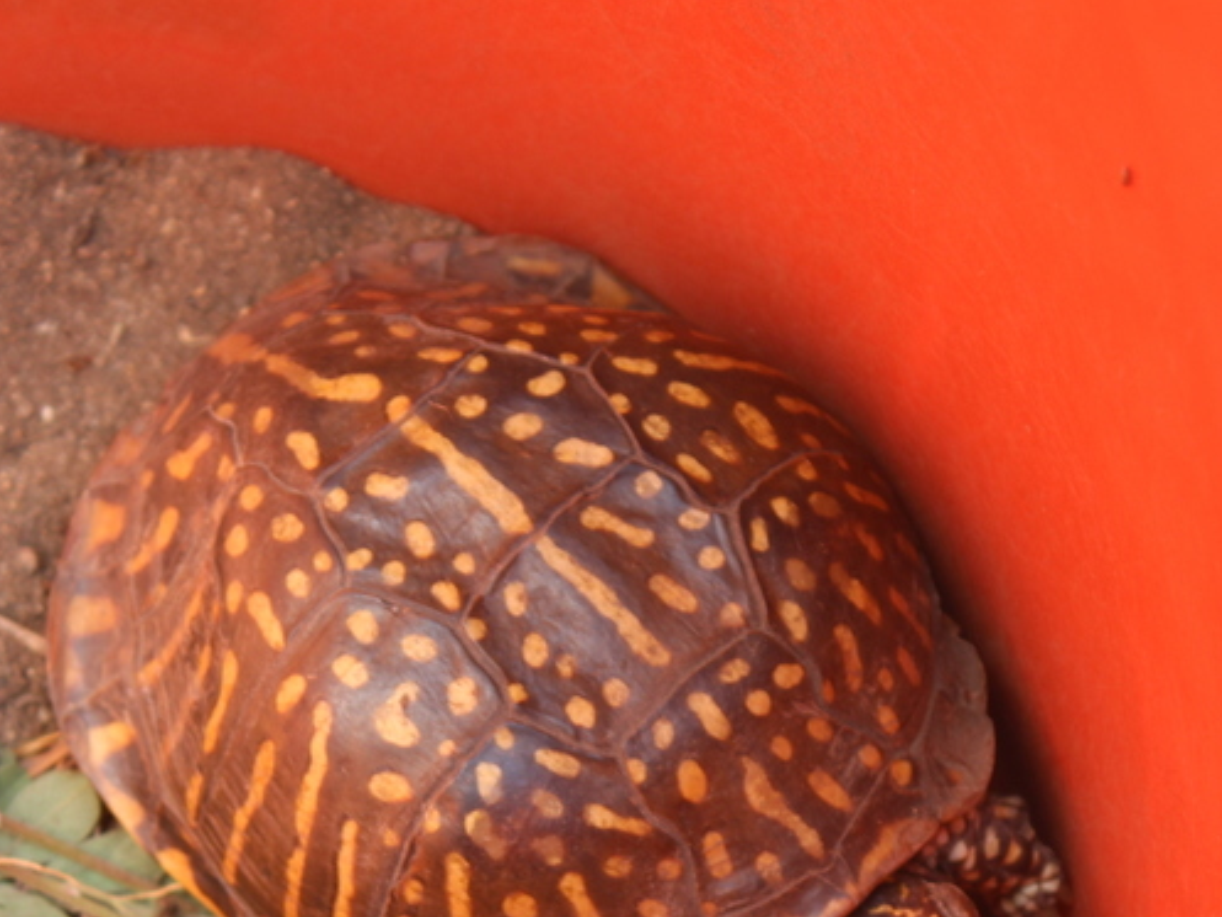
So how far away from us is the turtle shell in this picture? Reply in plain English. Answer: It's roughly 21.8 cm from the lens.
